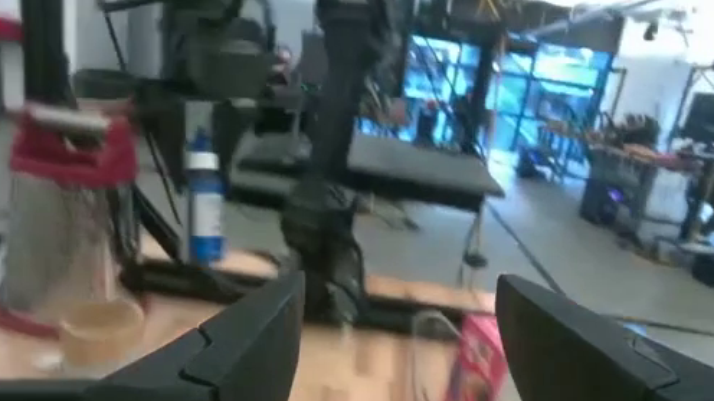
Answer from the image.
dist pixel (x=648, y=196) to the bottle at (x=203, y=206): 479 cm
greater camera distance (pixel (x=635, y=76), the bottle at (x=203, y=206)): pixel (x=635, y=76)
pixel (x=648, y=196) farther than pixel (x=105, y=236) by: 374 cm
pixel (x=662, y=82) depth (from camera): 442 cm
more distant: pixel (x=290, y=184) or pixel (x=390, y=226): pixel (x=390, y=226)
